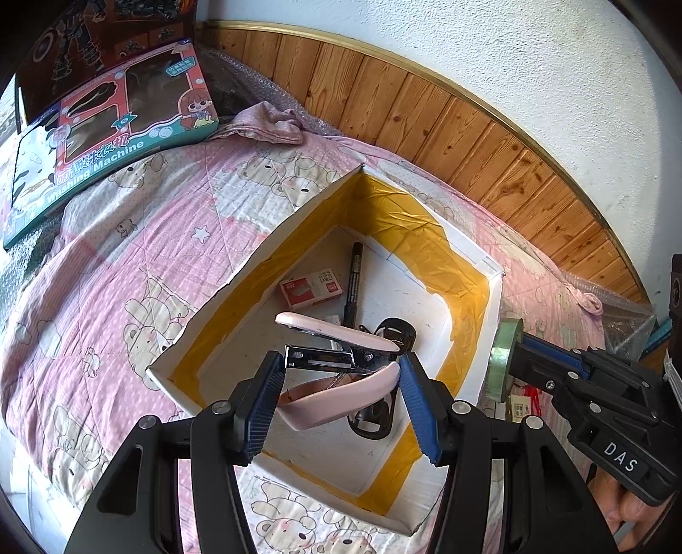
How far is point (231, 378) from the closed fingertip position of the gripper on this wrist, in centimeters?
17.8

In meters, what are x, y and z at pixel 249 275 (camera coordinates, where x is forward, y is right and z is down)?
(0.223, -0.081, -0.012)

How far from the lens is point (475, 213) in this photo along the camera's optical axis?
52.3cm

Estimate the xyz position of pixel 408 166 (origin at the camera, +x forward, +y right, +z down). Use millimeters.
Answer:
(506, 145, -262)

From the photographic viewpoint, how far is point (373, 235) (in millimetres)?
362

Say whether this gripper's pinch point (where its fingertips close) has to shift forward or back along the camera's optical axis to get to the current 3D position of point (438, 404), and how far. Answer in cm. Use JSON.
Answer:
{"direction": "back", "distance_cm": 5.1}

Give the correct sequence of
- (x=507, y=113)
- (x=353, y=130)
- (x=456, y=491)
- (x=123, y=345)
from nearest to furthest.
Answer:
(x=456, y=491) → (x=123, y=345) → (x=507, y=113) → (x=353, y=130)

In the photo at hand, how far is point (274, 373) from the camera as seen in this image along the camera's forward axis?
0.102m

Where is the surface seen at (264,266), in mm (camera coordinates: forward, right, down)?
(238, -72, -21)

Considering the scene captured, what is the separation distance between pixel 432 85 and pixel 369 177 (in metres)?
0.290

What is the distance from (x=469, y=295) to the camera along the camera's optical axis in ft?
1.085

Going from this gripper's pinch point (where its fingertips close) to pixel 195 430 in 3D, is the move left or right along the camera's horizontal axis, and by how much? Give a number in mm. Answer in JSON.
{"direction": "left", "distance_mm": 44}

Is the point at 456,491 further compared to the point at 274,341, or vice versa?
the point at 274,341

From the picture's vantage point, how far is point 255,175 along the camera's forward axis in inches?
15.61

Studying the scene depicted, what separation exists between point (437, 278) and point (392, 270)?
0.068 metres

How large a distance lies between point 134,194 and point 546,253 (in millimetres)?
907

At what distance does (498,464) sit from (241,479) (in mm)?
353

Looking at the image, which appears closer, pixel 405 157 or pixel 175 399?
pixel 175 399

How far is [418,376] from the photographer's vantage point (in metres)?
0.097

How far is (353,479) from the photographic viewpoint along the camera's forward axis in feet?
0.764

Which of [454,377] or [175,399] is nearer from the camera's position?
[175,399]

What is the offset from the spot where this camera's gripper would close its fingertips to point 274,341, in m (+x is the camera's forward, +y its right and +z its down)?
(0.154, -0.074, 0.025)

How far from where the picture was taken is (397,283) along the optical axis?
0.372 meters

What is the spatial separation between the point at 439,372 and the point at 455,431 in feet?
0.795

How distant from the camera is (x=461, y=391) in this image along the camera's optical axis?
8.49 inches

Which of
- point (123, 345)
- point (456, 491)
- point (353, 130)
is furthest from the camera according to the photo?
point (353, 130)

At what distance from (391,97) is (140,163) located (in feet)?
1.537
